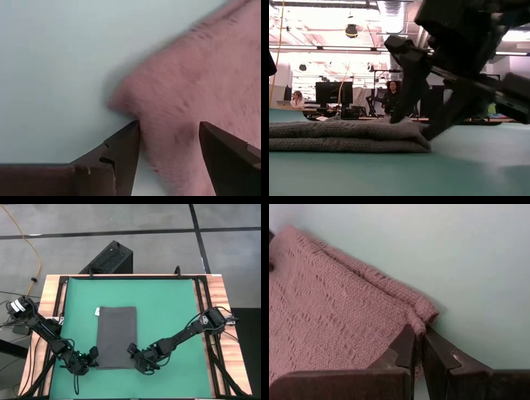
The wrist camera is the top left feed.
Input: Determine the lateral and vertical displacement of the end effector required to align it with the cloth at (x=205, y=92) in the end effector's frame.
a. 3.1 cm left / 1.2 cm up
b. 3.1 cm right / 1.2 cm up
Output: b
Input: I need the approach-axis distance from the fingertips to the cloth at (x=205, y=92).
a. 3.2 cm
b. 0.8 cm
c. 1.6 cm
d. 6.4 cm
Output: a
